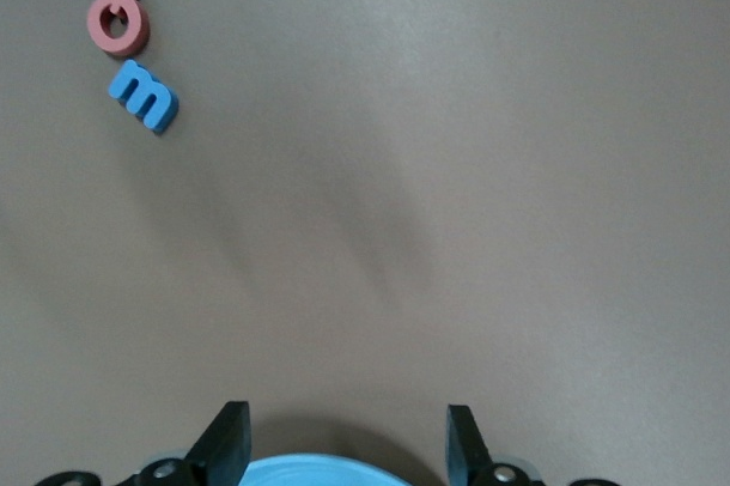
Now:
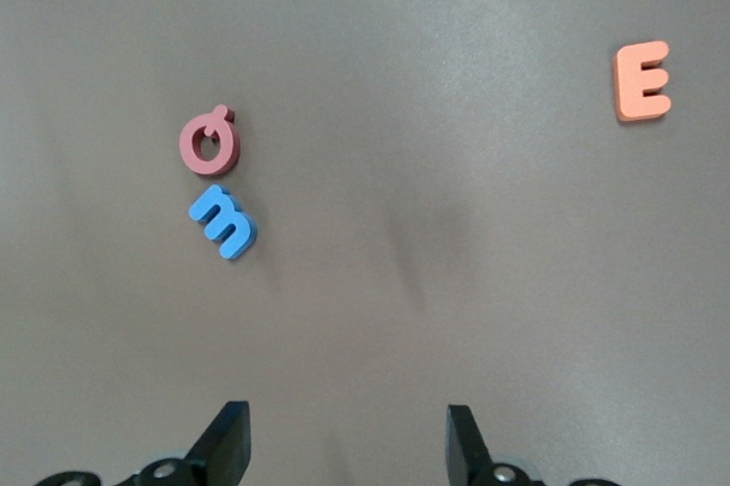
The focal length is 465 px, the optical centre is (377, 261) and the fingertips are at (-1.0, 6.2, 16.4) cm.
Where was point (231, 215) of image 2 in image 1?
[150, 86]
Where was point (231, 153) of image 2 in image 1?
[140, 28]
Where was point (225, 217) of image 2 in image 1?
[144, 89]
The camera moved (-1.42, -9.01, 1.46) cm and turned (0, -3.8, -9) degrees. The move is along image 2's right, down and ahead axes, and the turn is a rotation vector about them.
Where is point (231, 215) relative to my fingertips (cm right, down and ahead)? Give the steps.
In image 1: (150, 86)
Lens distortion: small
Corrected for the turn = (150, 86) rotated by (0, 3.8, 9) degrees = (216, 61)
Shift in y = 61 - 215 = -154 px
Pixels from centre = 61 - 261 = -200 px
Depth = (focal length · move down - pixels from centre · move ahead) / shift = (465 · (-9.01) - (-200) · 1.46) / (-154) = (-4189.65 - (-292)) / (-154) = -3897.65 / (-154) = 25.3 cm
Right of the camera = (x - centre x) · depth / focal length = (231 - 377) · 25.3 / 465 = -7.9 cm
Down from the camera = (y - centre y) · depth / focal length = (215 - 261) · 25.3 / 465 = -2.5 cm
From the fingertips = (right, down, depth) - fingertips = (-7.9, -2.5, 25.3) - (-1.0, 6.2, 16.4) = (-6.9, -8.7, 8.9) cm
Between the fingers? no
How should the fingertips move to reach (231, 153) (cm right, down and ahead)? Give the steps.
In image 1: (140, 28)
Lens distortion: small
Corrected for the turn = (140, 28) rotated by (0, 3.8, 9) degrees = (215, 4)
Shift in y = 4 - 153 = -149 px
Pixels from centre = 4 - 261 = -257 px
Depth = (focal length · move down - pixels from centre · move ahead) / shift = (465 · (-9.01) - (-257) · 1.46) / (-149) = (-4189.65 - (-375.22)) / (-149) = -3814.43 / (-149) = 25.6 cm
Right of the camera = (x - centre x) · depth / focal length = (231 - 377) · 25.6 / 465 = -8.0 cm
Down from the camera = (y - centre y) · depth / focal length = (153 - 261) · 25.6 / 465 = -5.9 cm
From the fingertips = (right, down, depth) - fingertips = (-8.0, -5.9, 25.6) - (-1.0, 6.2, 16.4) = (-7.0, -12.1, 9.2) cm
Between the fingers? no
